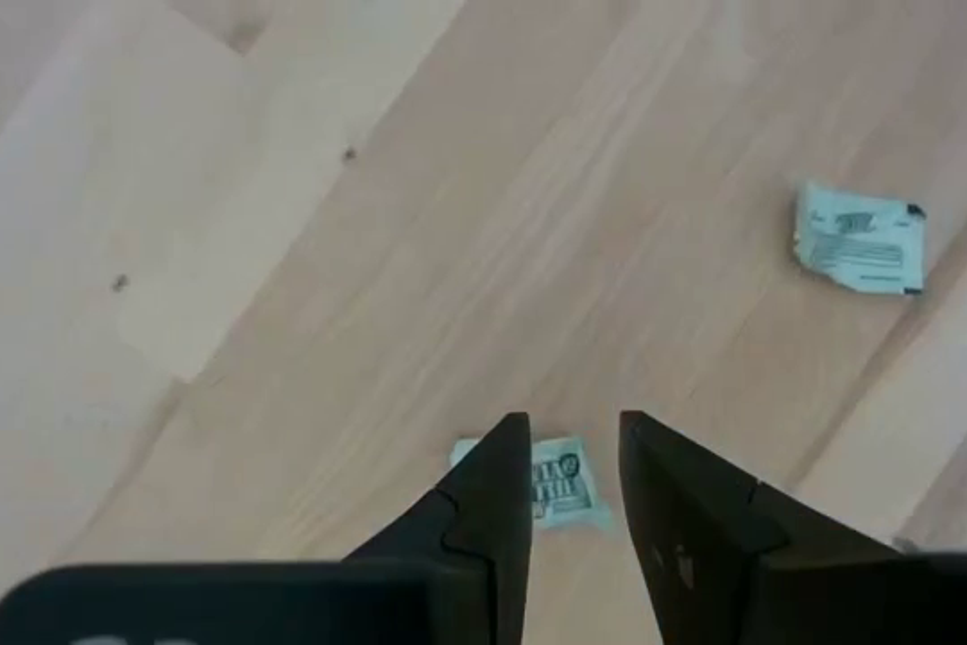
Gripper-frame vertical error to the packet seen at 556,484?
down 0.061 m
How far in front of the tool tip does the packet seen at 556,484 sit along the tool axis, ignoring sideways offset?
roughly 0.070 m
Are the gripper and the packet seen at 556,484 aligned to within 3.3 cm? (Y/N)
N
